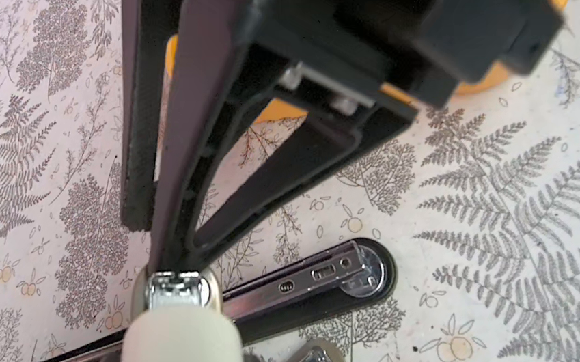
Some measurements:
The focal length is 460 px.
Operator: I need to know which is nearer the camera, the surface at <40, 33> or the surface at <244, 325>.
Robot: the surface at <244, 325>
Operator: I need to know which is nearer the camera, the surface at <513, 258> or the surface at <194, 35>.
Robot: the surface at <194, 35>
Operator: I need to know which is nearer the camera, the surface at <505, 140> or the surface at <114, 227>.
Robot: the surface at <505, 140>
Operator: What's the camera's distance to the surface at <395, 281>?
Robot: roughly 0.305 meters
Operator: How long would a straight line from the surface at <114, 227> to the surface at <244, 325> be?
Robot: roughly 0.143 meters
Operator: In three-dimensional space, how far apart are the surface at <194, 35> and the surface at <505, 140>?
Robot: roughly 0.266 meters
